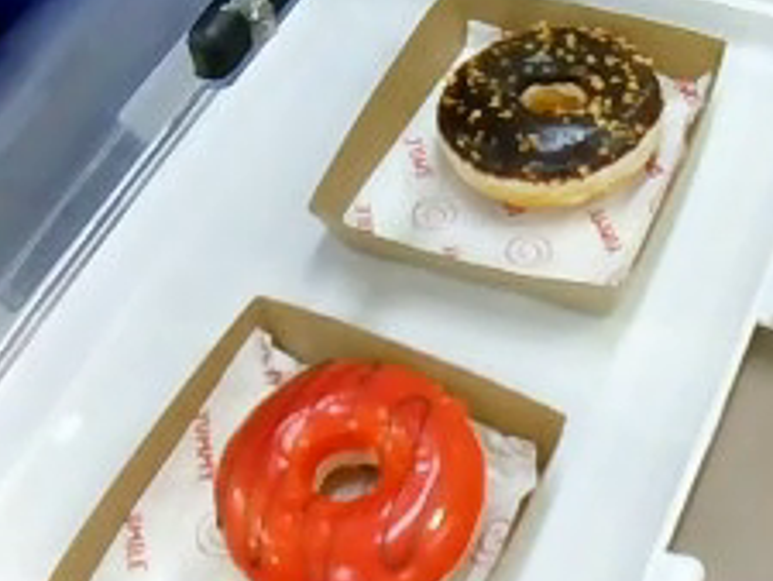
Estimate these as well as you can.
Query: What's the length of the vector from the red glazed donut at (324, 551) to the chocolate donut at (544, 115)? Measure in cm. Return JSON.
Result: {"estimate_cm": 20.9}
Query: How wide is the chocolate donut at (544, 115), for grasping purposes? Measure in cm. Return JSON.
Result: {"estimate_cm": 9.2}
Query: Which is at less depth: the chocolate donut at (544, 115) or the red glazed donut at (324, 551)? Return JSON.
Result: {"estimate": "red glazed donut"}
